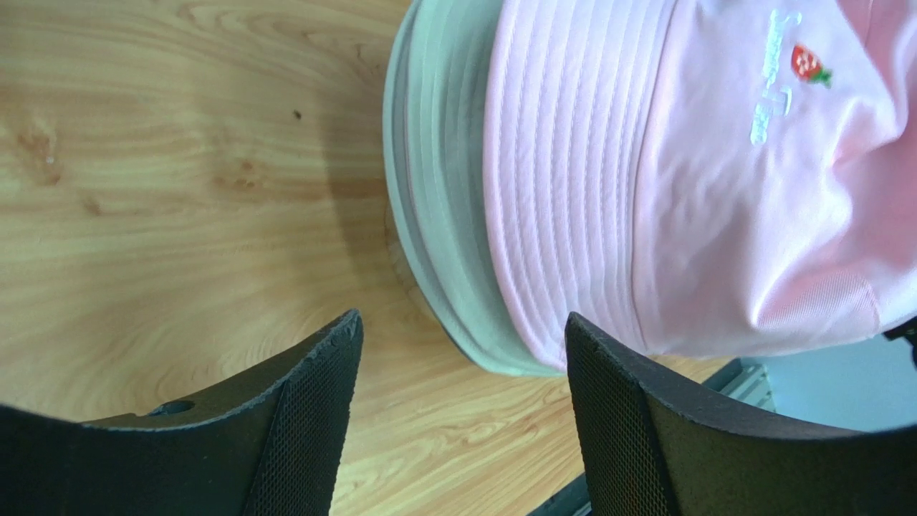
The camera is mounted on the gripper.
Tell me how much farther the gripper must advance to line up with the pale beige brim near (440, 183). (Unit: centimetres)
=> About 6.0 centimetres along the axis.
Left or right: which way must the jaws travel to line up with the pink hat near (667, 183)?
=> Right, that's it.
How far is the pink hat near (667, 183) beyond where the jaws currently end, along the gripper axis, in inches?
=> 2.4 inches more.
